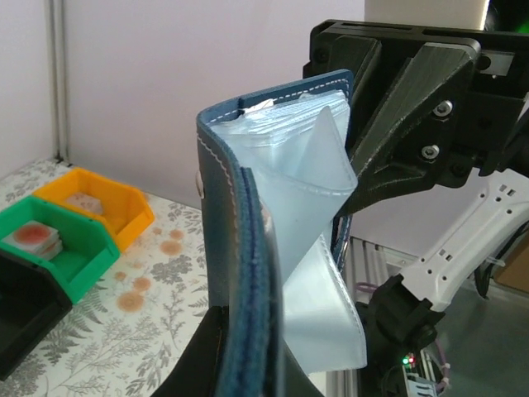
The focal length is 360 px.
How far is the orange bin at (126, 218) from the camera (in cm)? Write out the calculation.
Physical size ≈ 18.4 cm
Opposite edges: (62, 177), (144, 230)
Size in pixels = √((144 − 62)² + (230 − 177)²) = 98 px
Distance = focal length × physical size ÷ size in pixels = 360 × 18.4 ÷ 98 = 67.6 cm
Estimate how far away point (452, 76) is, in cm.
13.2
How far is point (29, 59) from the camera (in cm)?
71.6
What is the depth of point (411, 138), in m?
0.155
